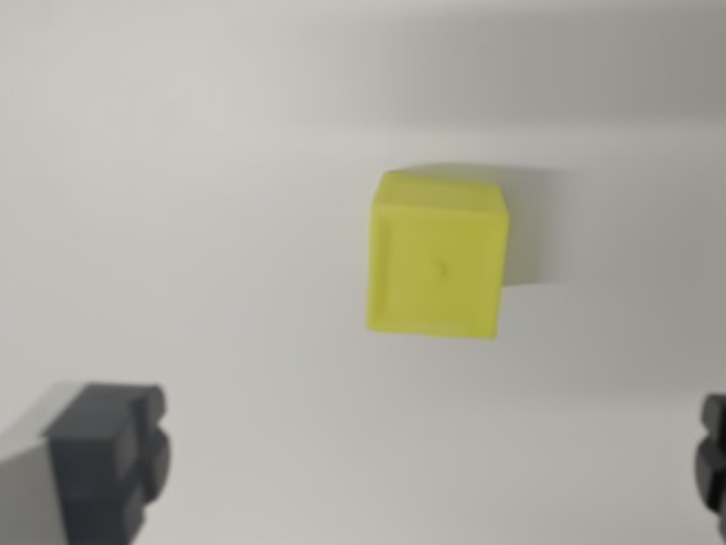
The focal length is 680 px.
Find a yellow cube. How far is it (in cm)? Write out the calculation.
Position in the image: (438, 229)
Opposite edges: (370, 250), (504, 260)
Size in the image = √((504 − 370)² + (260 − 250)²) = 134 px
Physical size ≈ 5.2 cm
Distance = focal length × physical size / size in the image = 680 × 5.2 / 134 = 26.4 cm
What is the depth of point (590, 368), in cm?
33.9
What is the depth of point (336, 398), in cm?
34.5
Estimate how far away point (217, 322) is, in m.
0.334
